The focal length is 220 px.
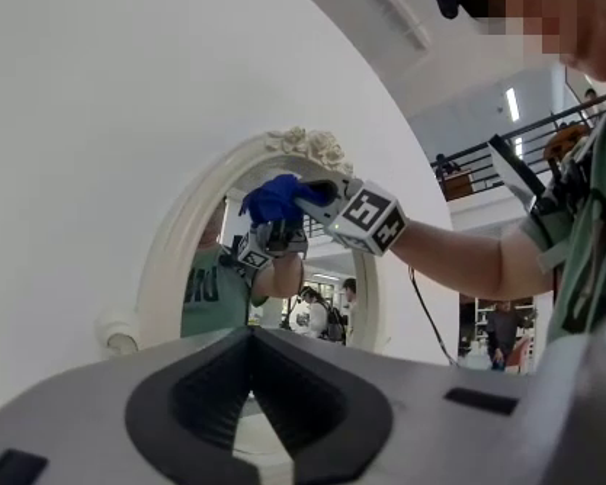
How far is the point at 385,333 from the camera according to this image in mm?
574

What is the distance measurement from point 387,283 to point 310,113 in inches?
20.10

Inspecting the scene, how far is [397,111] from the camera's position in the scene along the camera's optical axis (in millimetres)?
1275

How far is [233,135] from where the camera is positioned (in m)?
0.35

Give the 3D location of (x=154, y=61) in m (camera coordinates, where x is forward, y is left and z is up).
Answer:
(0.257, 0.250, 0.329)

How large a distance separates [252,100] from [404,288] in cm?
69.4

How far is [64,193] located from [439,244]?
0.57 meters

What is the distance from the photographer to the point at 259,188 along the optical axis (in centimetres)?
38.7

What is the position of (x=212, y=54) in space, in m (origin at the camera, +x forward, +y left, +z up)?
(0.350, 0.176, 0.412)

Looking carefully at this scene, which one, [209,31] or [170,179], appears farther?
[209,31]

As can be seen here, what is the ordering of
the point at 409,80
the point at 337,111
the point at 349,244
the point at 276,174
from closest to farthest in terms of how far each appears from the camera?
the point at 349,244, the point at 276,174, the point at 337,111, the point at 409,80

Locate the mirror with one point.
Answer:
[220, 285]

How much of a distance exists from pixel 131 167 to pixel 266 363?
0.29 metres

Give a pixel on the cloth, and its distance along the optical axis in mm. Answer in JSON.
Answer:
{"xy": [273, 196], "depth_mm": 380}

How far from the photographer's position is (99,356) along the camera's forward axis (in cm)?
17.5

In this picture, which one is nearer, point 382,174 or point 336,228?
point 336,228

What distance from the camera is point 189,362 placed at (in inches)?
2.71

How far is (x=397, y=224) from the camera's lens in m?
0.32

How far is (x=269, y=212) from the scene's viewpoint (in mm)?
385
